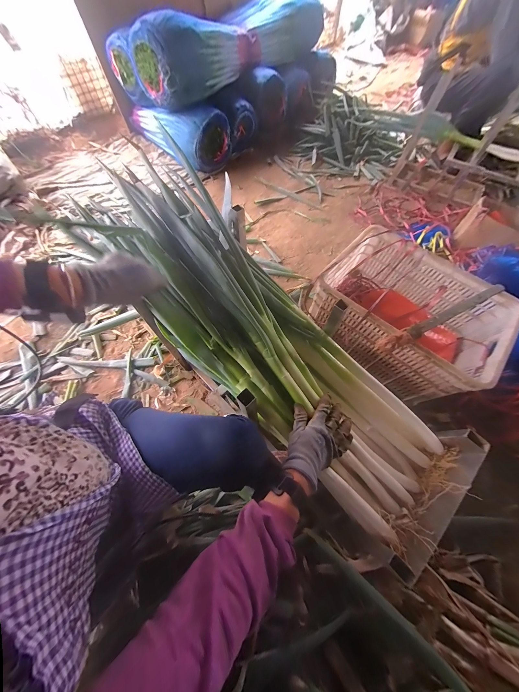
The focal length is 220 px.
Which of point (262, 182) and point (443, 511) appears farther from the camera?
point (262, 182)

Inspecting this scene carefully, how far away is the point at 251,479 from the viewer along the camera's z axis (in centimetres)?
39.4

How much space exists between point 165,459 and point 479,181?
202.0 cm

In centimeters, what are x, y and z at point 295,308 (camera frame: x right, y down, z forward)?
(8.8, -9.1, 54.5)

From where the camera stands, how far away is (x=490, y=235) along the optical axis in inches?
42.46

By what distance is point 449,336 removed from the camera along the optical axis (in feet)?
2.572

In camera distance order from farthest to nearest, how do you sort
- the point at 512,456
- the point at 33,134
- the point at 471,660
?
the point at 33,134, the point at 512,456, the point at 471,660

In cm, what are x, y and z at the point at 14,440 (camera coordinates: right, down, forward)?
(-20.9, 8.0, 19.1)

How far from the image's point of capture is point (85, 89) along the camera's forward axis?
1214mm

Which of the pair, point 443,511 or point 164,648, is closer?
point 164,648

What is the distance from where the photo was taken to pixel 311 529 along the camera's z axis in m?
0.608

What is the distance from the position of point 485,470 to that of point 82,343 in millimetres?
1544

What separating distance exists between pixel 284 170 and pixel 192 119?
57.0cm

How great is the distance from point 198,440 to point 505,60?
7.363ft

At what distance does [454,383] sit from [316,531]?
0.540 m

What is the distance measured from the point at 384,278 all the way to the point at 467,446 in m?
0.621

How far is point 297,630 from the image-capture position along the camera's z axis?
18.86 inches

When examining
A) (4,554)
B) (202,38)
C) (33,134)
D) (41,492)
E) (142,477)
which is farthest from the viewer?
(33,134)

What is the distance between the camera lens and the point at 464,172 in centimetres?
130.1

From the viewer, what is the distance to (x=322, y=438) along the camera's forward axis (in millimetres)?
400

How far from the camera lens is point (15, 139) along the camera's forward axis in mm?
1122

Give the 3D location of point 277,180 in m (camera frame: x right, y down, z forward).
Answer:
(0.113, -1.015, 1.371)

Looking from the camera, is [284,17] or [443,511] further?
[284,17]
